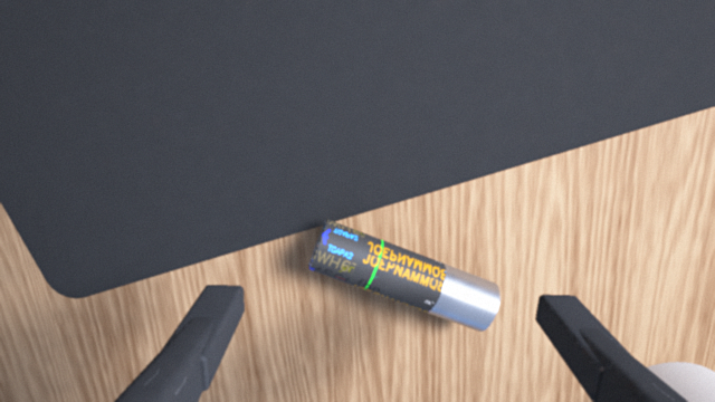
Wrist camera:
> How much distance separates the camera from the battery at (404, 276)?
[a] 15 centimeters
[b] 4 centimeters
[c] 8 centimeters
a
> Estimate depth: the spot at (0, 379).
[a] 74 centimeters
[b] 37 centimeters
[c] 19 centimeters
[d] 9 centimeters
c
> What depth does the camera see the spot at (680, 10) at?
[a] 14 centimeters
[b] 8 centimeters
a
> Which would the camera see as farther away: the spot at (524, 394) or the spot at (581, 181)?
[a] the spot at (581, 181)
[b] the spot at (524, 394)
b
> how far apart the spot at (581, 181) and the battery at (404, 276)
[a] 13 centimeters
[b] 7 centimeters
b
> What's the range from the camera to the spot at (87, 317)?
[a] 18 centimeters
[b] 29 centimeters
[c] 11 centimeters
a
